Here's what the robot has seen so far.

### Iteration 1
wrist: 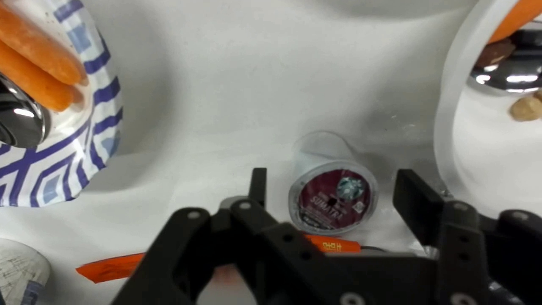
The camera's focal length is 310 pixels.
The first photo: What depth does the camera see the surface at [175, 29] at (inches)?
6.0

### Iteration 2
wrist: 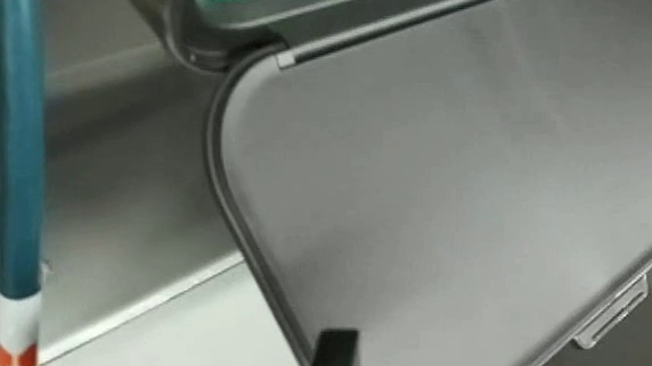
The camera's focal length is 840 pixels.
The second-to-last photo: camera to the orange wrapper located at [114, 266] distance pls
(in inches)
9.8

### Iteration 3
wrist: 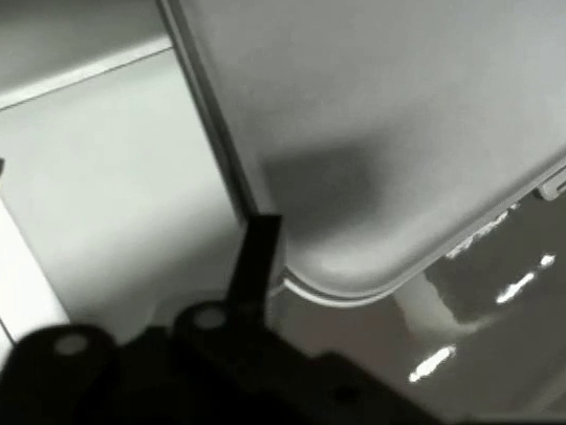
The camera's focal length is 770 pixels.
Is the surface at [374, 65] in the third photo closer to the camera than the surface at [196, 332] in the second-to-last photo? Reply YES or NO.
YES.
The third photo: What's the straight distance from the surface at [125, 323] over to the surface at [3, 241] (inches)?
1.9
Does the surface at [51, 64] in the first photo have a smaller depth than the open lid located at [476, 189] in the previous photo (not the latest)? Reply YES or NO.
YES.
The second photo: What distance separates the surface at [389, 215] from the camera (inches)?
8.9
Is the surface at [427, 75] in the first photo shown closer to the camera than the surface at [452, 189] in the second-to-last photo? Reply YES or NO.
YES.
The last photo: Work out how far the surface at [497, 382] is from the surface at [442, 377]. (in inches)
1.1
